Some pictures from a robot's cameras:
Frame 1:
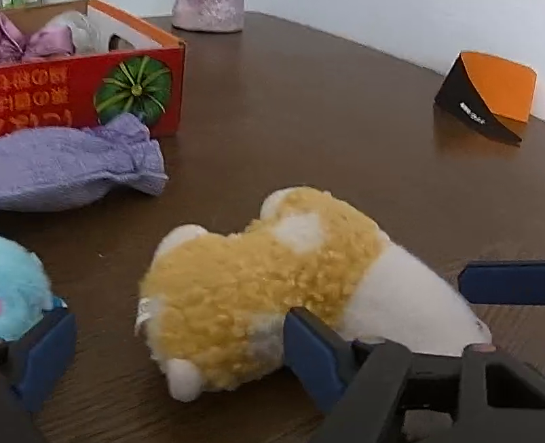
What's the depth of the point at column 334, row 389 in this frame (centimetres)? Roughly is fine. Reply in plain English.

It's 11cm away.

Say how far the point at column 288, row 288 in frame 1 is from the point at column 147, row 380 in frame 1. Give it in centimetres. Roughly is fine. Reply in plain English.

~7cm

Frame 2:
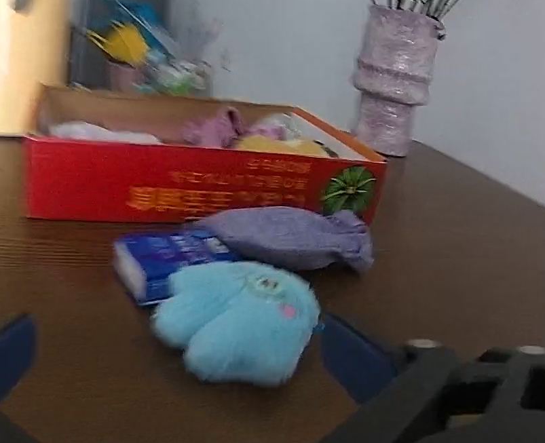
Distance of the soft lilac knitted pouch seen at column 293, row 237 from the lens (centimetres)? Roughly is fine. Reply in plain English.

I'd say 36cm.

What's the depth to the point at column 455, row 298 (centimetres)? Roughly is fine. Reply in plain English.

41cm.

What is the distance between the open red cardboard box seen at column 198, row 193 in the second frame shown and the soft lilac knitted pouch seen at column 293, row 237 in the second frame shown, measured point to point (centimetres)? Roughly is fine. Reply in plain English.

They're about 10cm apart.

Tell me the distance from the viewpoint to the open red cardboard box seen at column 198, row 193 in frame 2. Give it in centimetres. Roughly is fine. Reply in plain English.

I'd estimate 42cm.

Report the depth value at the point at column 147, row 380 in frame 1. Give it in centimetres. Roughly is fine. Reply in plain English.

Around 19cm.

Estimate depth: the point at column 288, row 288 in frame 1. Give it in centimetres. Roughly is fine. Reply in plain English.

Its depth is about 17cm.

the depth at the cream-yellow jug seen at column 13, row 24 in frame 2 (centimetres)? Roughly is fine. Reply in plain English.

50cm, roughly.

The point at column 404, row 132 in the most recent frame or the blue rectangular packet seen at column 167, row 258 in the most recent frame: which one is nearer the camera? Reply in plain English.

The blue rectangular packet seen at column 167, row 258 in the most recent frame, I think.

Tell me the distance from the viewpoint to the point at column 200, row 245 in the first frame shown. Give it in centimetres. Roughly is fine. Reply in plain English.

I'd estimate 17cm.

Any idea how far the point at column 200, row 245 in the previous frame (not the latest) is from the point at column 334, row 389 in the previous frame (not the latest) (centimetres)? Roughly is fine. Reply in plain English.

8cm or so.

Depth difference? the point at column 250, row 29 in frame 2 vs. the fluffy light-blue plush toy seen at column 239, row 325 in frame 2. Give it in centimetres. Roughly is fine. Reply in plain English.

About 163cm further away.

